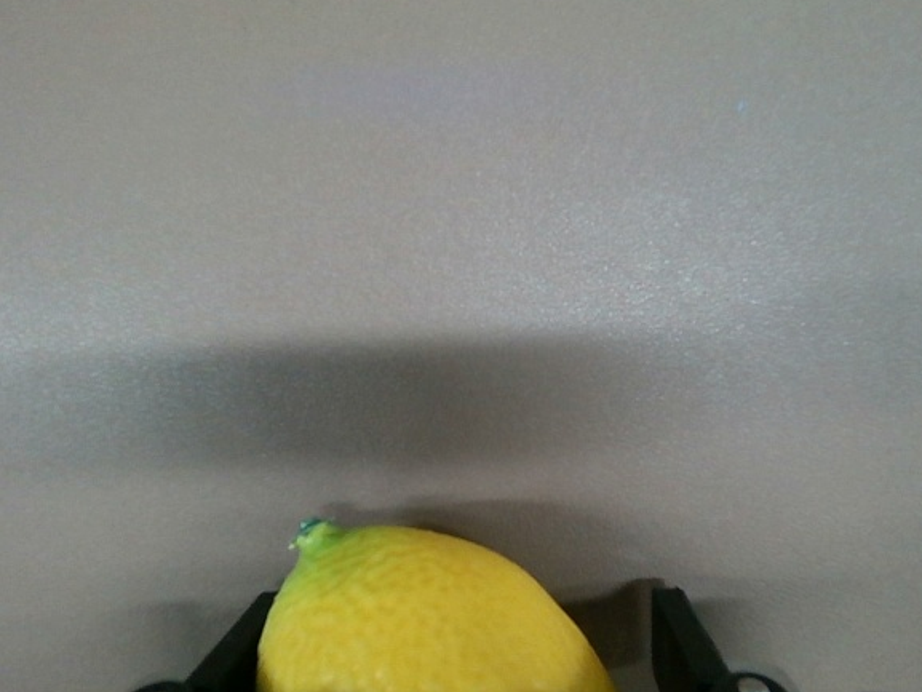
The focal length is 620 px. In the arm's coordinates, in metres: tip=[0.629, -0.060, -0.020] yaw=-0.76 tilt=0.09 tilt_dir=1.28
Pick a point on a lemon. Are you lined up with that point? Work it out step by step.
Lemon: at (409, 643)
Going straight down, the gripper lands at: (474, 600)
Offset right in the image ≈ -0.005 m
Offset up in the image ≈ 0.016 m (measured in the arm's xy plane; from this camera angle, the point appears below the landing spot)
Image right, in the arm's axes = (cos(yaw), sin(yaw)) = (cos(-0.76), sin(-0.76)) = (0.725, -0.689)
Image up, in the arm's axes = (-sin(yaw), cos(yaw)) = (0.689, 0.725)
Move = offset right · image right + offset up · image up = -0.005 · (0.725, -0.689) + 0.016 · (0.689, 0.725) = (0.007, 0.015) m
Target = tip + move = (0.629, -0.060) + (0.007, 0.015) = (0.636, -0.045) m
Length of the move = √(0.007² + 0.015²) = 0.017 m
Lined up (within 0.02 m)? 0.017 < 0.02, so yes
